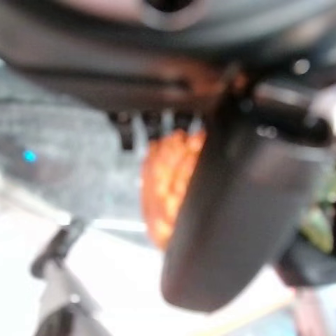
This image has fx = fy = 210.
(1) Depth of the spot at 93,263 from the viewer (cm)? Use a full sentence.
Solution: Looking through the camera, the spot at 93,263 is about 62.5 cm away.
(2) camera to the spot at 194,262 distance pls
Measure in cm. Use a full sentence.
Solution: The z-distance from the camera to the spot at 194,262 is 6.6 cm.
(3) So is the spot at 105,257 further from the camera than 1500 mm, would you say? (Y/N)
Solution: N
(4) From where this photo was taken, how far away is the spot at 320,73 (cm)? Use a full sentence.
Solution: Along the camera's viewing axis, the spot at 320,73 is 5.1 cm out.
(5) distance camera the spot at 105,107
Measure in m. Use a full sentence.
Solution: From the lens, the spot at 105,107 is about 0.068 m away.
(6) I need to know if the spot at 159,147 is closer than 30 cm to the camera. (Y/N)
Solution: Y
